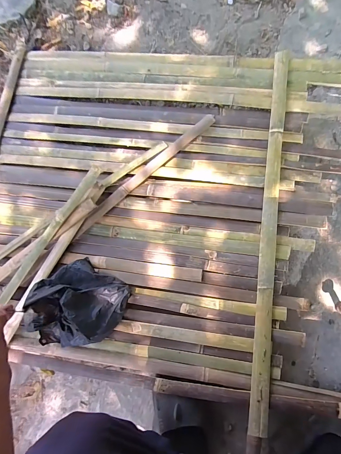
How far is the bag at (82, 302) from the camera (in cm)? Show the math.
Endpoints: (24, 302), (127, 302)
True span ≈ 23.9 cm
Apparent span = 127 - 24 = 103 px
Focal length ≈ 260 px
Distance = focal length · true span / apparent span = 260 · 23.9 / 103 = 60.3 cm
